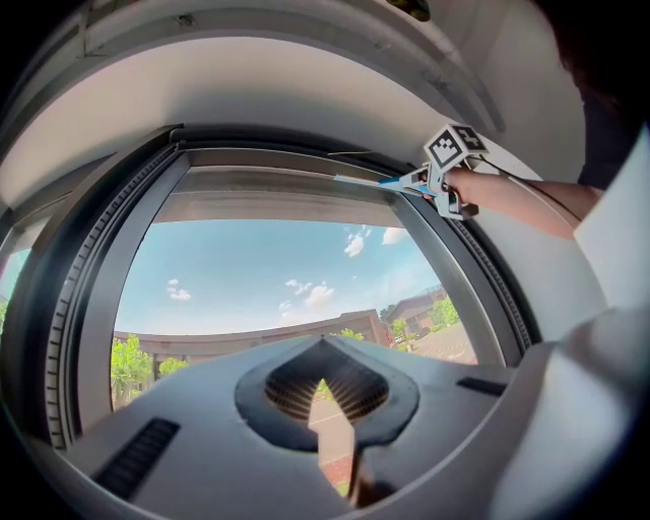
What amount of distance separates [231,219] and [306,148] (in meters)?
0.280

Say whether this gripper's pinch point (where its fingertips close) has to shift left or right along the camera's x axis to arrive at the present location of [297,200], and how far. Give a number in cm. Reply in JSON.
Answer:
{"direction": "left", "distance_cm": 8.4}

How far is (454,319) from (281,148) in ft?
2.394

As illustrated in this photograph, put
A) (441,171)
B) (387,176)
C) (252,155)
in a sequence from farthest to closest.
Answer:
1. (387,176)
2. (252,155)
3. (441,171)

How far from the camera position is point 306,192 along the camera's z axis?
0.489 metres

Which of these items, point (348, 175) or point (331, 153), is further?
point (348, 175)

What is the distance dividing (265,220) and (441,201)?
43.4 cm

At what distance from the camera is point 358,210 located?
536 mm

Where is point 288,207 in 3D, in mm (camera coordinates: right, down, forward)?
(-97, -158, 454)

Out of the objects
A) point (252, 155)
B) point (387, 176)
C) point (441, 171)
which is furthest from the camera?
point (387, 176)

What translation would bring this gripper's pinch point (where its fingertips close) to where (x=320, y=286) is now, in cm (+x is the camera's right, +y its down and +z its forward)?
(-0.8, 1.7, 26.4)

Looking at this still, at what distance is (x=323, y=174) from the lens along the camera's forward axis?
467mm

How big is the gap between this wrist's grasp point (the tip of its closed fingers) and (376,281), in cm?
34.2

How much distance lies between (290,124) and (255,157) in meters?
0.162

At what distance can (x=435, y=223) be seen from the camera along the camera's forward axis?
0.455 meters

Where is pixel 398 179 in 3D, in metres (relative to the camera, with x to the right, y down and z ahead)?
(0.196, -0.199, 0.333)

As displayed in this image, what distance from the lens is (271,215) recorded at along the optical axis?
0.427 meters

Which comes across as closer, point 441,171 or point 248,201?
point 441,171

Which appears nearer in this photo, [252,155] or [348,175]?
[252,155]

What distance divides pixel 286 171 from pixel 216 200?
23.1cm

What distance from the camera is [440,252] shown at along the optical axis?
44.6 cm

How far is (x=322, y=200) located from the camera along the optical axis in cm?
50.5

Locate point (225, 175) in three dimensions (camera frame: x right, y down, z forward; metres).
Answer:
(-0.279, -0.247, 0.377)

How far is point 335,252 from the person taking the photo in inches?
16.89

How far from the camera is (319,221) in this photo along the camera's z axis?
0.465 metres

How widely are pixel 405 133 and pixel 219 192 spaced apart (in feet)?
2.322
